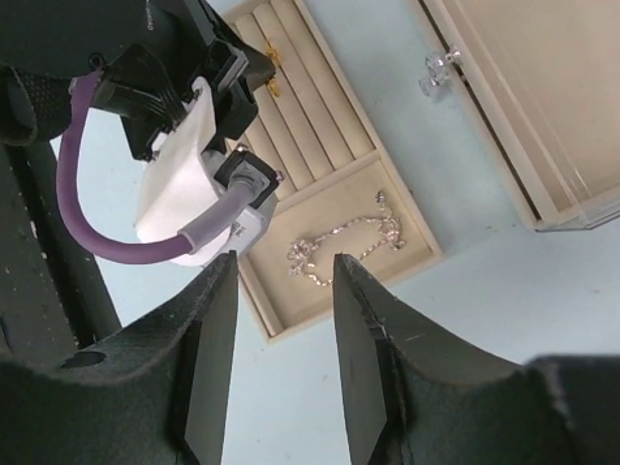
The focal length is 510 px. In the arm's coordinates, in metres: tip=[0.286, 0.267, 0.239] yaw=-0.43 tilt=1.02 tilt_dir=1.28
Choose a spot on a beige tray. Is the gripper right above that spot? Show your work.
Beige tray: at (313, 130)
Going straight down, the gripper lands at: (355, 263)
Gap right in the image ≈ -0.027 m
Gap up in the image ≈ 0.094 m
Image right, in the arm's axes = (cos(yaw), sin(yaw)) = (cos(-0.43), sin(-0.43)) = (0.909, -0.417)
Image up, in the arm's axes = (-sin(yaw), cos(yaw)) = (0.417, 0.909)
Move = gap right · image right + gap up · image up = -0.027 · (0.909, -0.417) + 0.094 · (0.417, 0.909) = (0.015, 0.097) m
Target = tip + move = (0.286, 0.267) + (0.015, 0.097) = (0.301, 0.364) m
Length of the move = √(0.015² + 0.097²) = 0.098 m
Lined up (within 0.02 m)? 0.098 ≥ 0.02, so no
